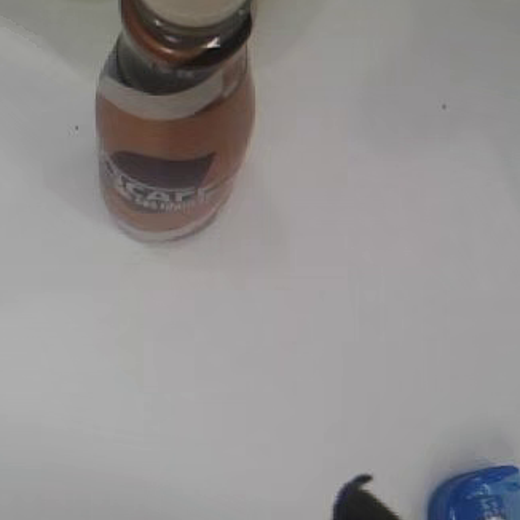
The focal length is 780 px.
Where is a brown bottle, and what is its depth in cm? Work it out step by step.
Position in the image: (173, 120)
Edges: (96, 111), (254, 113)
Apparent size = sqrt((254 - 96)^2 + (113 - 111)^2) = 158 px
Real size: about 5.3 cm
Depth = focal length * real size / apparent size = 780 * 5.3 / 158 = 26.2 cm
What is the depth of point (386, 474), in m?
0.333
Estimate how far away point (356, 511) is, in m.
0.108
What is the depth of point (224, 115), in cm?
25.0
